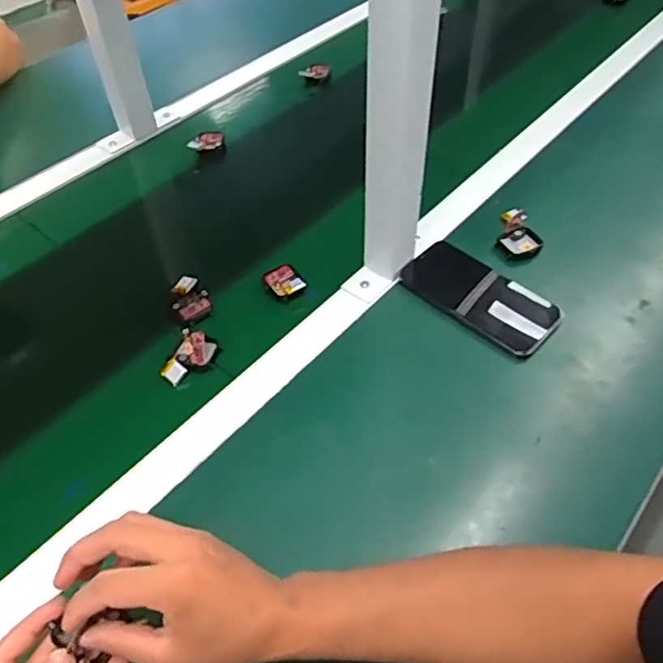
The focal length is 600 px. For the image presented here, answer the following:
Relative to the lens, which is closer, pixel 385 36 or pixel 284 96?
pixel 385 36

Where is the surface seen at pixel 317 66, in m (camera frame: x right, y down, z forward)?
(-0.021, -0.398, 0.902)

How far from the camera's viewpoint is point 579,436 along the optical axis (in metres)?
0.520

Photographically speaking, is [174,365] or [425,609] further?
[174,365]

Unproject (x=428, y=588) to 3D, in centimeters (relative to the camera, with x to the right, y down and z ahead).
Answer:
(6.0, 15.9, 37.3)

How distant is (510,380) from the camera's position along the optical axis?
54.2cm

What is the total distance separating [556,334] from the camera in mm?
573

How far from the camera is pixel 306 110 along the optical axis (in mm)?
944

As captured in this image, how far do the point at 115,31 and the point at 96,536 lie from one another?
0.605m

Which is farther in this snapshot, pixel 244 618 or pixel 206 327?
pixel 206 327

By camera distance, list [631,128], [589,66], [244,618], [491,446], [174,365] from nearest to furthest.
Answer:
[244,618] → [491,446] → [174,365] → [631,128] → [589,66]

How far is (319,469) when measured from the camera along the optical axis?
49.5 centimetres

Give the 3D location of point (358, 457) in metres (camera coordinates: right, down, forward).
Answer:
(0.023, 0.105, 0.501)

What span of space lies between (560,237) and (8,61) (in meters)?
0.838

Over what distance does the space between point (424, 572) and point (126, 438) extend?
0.293 meters

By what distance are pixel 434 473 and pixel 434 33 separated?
0.346 metres

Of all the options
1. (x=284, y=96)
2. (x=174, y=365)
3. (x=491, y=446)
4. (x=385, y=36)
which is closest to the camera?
(x=385, y=36)

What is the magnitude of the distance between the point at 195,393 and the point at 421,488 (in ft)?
0.738

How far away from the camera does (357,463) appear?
0.499 m

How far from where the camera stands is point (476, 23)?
4.045ft

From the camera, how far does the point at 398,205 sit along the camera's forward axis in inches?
22.17

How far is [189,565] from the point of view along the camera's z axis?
34.5 cm

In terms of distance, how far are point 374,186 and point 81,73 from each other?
65.2cm
